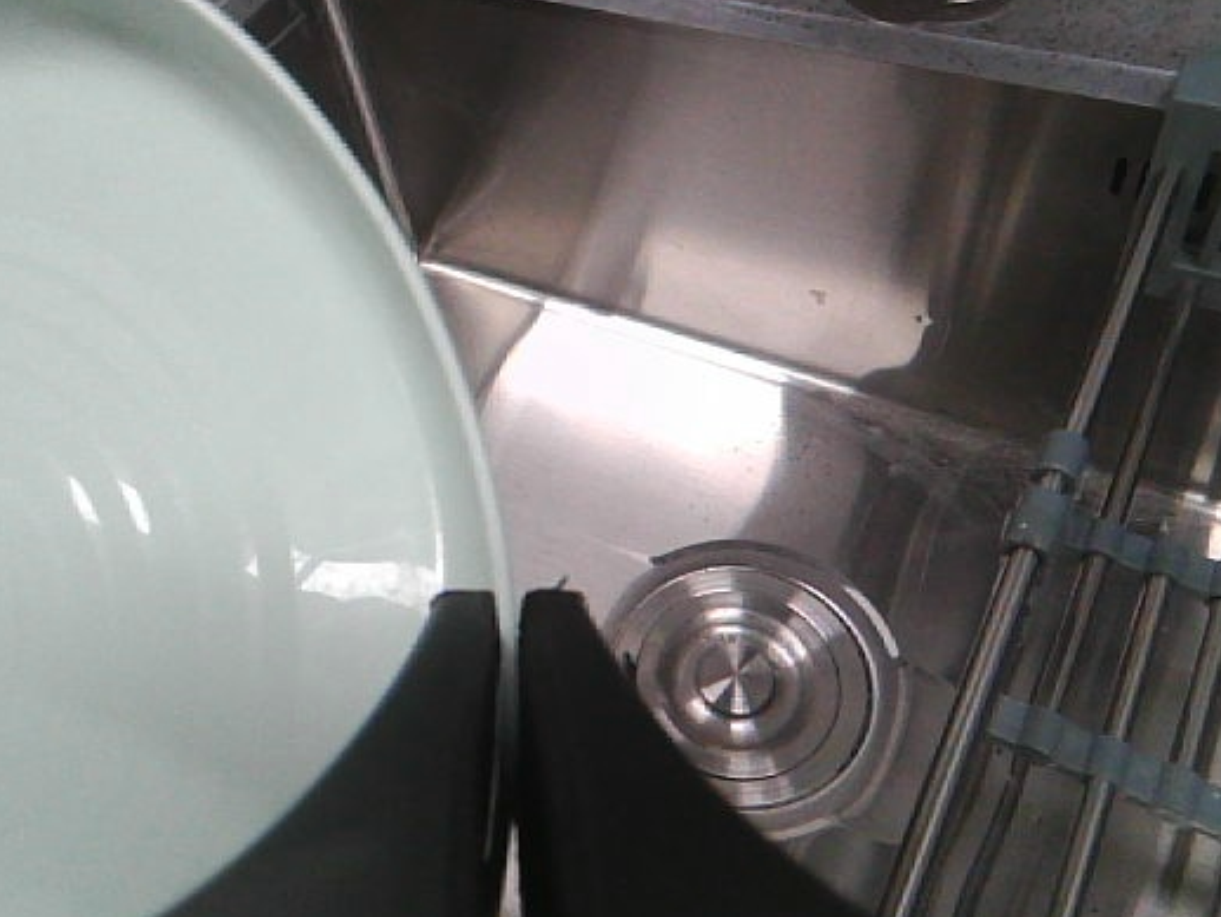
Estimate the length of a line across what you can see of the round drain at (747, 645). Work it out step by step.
Real size ≈ 13.6 cm
Endpoints: (666, 554), (876, 790)
Size in the image = √((876 − 666)² + (790 − 554)²) = 316 px
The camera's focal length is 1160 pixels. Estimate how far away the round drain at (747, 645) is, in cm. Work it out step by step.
Depth = focal length × real size ÷ size in the image = 1160 × 13.6 ÷ 316 = 49.9 cm
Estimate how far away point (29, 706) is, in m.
0.15
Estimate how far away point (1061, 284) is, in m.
0.47
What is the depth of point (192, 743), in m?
0.15
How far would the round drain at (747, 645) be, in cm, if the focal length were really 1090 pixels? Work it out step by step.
Depth = focal length × real size ÷ size in the image = 1090 × 13.6 ÷ 316 = 46.9 cm
